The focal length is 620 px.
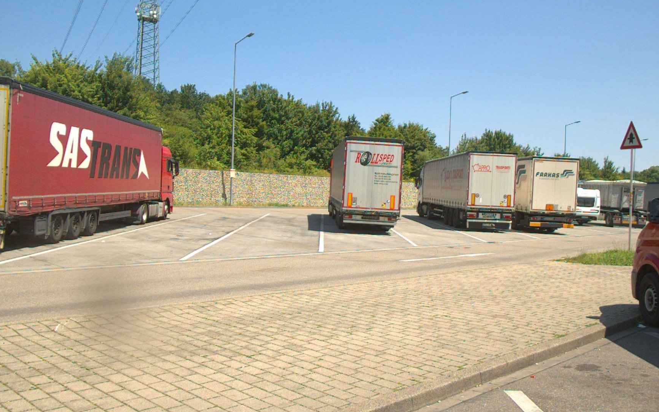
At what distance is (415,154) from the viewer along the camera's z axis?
7059 centimetres

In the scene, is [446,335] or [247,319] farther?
[247,319]

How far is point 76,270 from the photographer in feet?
42.8

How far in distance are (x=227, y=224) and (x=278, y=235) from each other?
546 cm

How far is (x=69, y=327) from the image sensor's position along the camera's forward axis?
21.3 feet

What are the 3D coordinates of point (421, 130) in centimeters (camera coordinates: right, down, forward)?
(1068, -839, 7162)

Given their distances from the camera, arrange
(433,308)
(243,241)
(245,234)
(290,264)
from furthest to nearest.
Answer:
(245,234) → (243,241) → (290,264) → (433,308)

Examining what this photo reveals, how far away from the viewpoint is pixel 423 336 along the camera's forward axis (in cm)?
663

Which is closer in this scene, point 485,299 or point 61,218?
point 485,299

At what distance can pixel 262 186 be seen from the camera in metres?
51.2

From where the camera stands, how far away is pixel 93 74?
43955 millimetres

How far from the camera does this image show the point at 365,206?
26.8 meters

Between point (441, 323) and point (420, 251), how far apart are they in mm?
12337

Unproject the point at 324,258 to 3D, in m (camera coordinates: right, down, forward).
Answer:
(-0.13, 1.35, 16.49)

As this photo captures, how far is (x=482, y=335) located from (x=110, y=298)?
5422mm

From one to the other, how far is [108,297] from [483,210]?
25.4 metres

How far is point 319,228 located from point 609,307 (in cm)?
2051

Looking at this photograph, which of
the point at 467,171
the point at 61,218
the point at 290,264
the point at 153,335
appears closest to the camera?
the point at 153,335

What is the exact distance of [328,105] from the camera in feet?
204

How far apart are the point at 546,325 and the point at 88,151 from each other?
52.6 feet

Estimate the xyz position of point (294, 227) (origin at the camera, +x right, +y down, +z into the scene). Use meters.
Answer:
(-1.63, 0.95, 29.07)

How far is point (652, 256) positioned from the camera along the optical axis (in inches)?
322
